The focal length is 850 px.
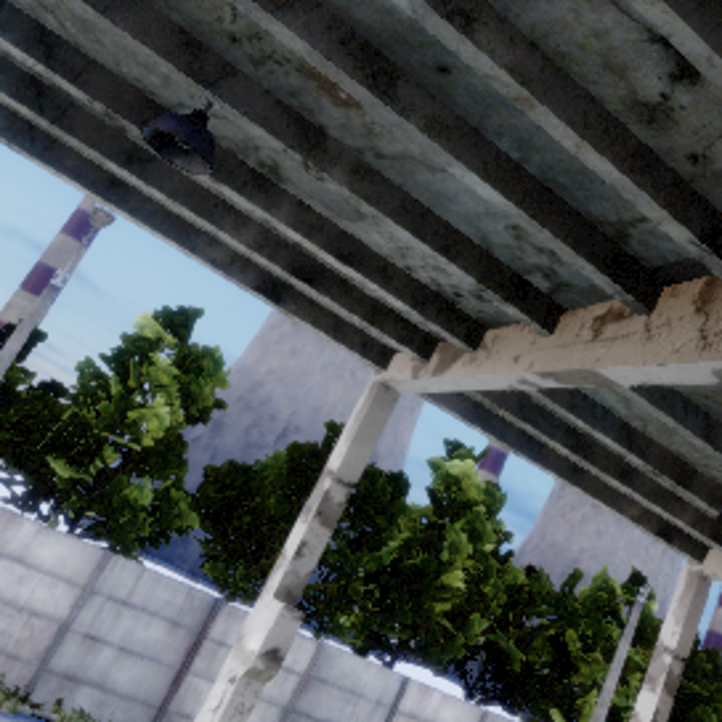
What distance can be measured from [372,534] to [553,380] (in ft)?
67.6

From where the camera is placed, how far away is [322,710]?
78.5 ft

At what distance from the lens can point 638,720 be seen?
39.3 feet

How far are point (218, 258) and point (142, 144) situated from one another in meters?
1.68

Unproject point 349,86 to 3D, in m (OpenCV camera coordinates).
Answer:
(-0.04, -1.77, 5.48)

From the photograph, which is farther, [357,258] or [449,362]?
[449,362]

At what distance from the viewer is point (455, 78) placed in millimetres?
5368

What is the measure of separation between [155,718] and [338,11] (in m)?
20.7

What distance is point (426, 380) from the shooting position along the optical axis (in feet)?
30.9

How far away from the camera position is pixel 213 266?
9685 millimetres

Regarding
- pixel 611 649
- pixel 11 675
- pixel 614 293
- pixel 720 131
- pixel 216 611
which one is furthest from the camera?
pixel 611 649

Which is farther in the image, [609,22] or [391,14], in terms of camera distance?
[391,14]

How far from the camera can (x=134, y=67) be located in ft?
23.4

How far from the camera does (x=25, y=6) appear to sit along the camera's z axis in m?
7.05

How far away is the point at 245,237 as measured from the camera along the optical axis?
8.75m

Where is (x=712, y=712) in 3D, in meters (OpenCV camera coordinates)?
(14.41, 14.31, 33.01)

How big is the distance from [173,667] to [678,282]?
19445mm

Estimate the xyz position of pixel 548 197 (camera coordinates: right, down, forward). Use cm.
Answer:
(137, -118, 594)

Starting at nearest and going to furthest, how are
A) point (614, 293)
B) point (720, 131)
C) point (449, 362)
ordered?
point (720, 131)
point (614, 293)
point (449, 362)

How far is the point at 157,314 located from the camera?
88.0 feet

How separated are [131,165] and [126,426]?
16.8 m

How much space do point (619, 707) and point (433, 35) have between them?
3191cm

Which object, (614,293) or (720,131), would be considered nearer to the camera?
(720,131)
